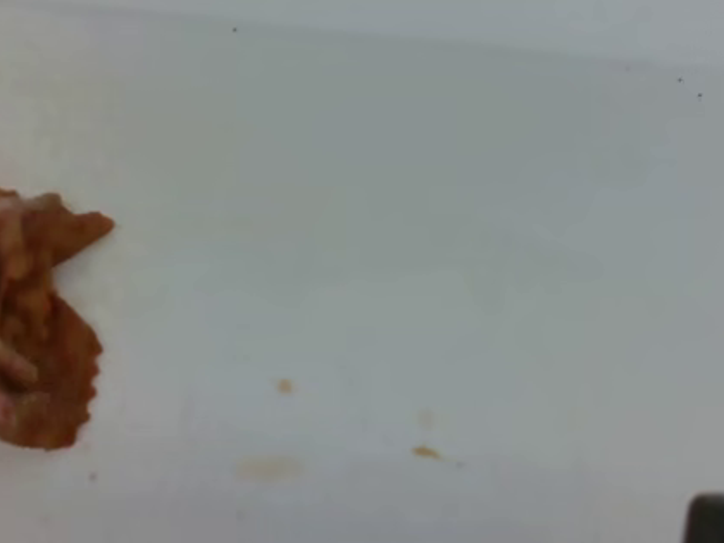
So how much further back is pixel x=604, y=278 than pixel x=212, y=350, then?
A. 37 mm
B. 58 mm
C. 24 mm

B

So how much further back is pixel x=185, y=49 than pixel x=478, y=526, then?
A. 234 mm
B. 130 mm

A

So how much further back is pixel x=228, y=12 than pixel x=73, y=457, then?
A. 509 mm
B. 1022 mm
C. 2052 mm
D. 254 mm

D

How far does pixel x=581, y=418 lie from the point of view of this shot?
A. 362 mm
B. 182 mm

A

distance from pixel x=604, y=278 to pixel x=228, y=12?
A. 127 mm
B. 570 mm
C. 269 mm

C

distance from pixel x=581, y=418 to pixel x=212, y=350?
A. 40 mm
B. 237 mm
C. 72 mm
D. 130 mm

D

